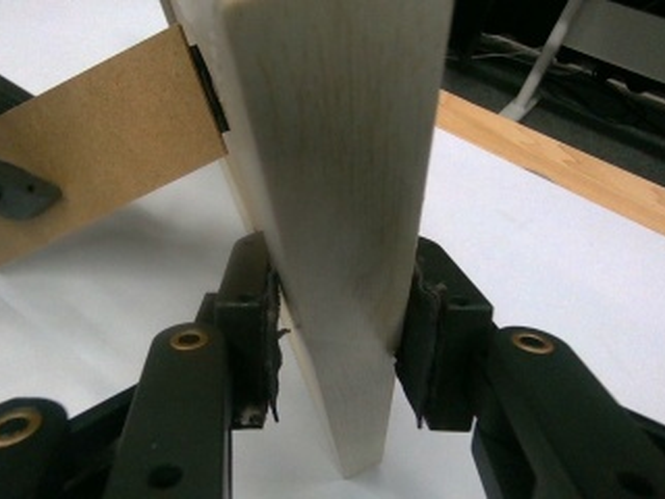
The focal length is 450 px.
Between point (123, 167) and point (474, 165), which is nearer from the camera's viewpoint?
point (123, 167)

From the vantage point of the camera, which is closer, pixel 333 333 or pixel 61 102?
pixel 333 333

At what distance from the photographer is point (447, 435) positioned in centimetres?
21.3

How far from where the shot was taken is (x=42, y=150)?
0.557 feet

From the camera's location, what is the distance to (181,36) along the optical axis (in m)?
0.157

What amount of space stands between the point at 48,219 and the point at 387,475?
182 millimetres

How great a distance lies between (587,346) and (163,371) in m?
0.258

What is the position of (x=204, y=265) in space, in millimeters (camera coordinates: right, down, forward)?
(-73, 9, 251)

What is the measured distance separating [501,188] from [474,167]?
1.03 inches

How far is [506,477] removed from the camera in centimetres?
6.9

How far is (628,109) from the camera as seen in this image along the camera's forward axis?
1.777m

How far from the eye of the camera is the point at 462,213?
1.034 ft

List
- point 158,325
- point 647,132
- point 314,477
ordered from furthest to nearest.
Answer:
point 647,132
point 158,325
point 314,477

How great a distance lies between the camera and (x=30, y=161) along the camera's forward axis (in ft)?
0.563

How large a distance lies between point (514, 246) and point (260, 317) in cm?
26.2

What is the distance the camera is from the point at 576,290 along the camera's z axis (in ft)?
0.938

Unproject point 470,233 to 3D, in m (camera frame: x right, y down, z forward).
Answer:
(0.089, -0.010, 0.303)

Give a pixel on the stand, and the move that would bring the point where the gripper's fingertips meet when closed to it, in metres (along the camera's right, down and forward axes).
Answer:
[86,136], offset (-0.094, -0.051, 0.055)
